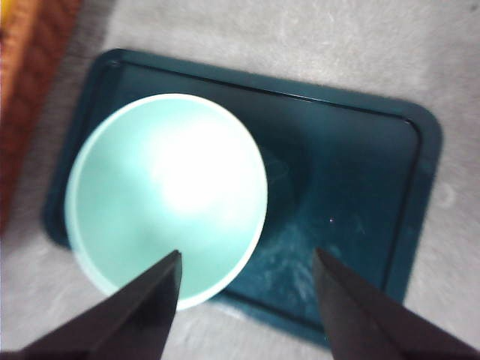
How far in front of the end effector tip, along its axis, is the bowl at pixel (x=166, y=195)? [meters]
0.122 m.
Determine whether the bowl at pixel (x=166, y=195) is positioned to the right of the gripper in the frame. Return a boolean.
False
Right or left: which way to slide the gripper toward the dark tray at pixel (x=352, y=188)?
Right.
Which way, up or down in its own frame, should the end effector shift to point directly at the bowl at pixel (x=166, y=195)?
Down.
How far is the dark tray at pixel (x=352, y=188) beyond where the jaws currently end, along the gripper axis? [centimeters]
9.9 cm.
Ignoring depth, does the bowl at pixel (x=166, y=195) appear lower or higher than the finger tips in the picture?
Higher.
